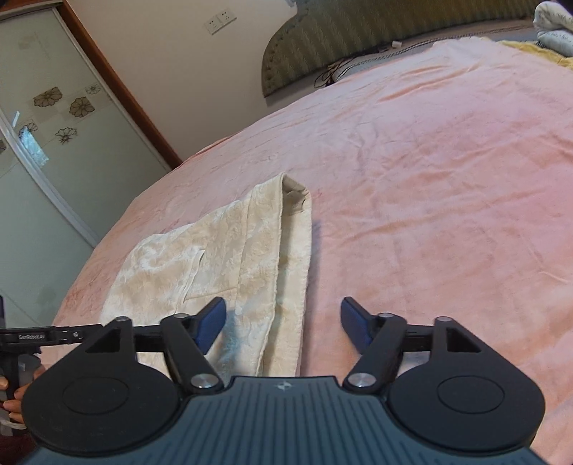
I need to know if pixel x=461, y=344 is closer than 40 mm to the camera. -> no
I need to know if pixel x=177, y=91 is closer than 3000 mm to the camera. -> yes
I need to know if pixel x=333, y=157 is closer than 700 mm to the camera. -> yes
